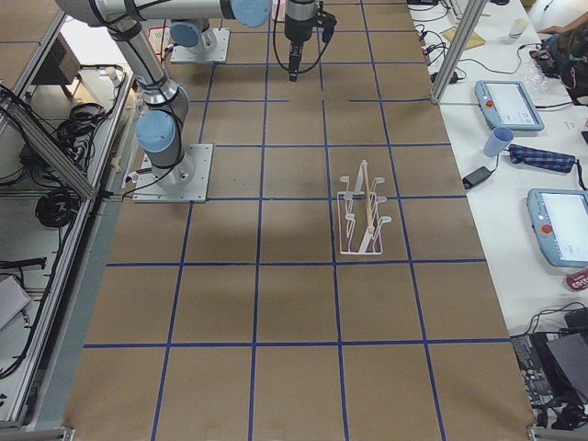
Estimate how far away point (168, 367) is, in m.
0.916
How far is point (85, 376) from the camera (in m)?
0.907
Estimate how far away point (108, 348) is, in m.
0.940
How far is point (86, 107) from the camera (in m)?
2.313
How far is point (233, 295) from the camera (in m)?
1.013
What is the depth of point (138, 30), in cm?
89.9
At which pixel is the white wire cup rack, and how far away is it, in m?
(359, 221), 1.126 m
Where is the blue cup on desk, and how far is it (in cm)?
(500, 138), 130.3 cm
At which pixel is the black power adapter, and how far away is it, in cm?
(482, 172), 130.1 cm
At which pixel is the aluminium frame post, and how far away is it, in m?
(471, 18), 1.098 m
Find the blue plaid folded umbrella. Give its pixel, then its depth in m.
(521, 155), 1.325 m
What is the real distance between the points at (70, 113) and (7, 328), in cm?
140.5
